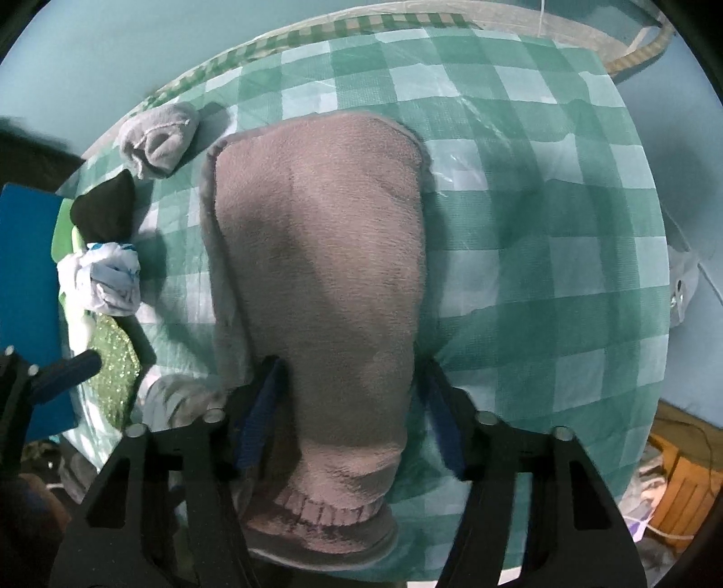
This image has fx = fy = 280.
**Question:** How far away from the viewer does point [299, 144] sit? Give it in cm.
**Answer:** 11.1

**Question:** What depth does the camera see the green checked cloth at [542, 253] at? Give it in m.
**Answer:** 0.112

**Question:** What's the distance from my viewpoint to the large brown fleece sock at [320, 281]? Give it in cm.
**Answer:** 10.6

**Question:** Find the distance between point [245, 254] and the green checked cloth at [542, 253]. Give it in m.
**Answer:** 0.141

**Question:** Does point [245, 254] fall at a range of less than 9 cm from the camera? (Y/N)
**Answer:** N

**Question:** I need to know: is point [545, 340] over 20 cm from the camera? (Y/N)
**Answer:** N

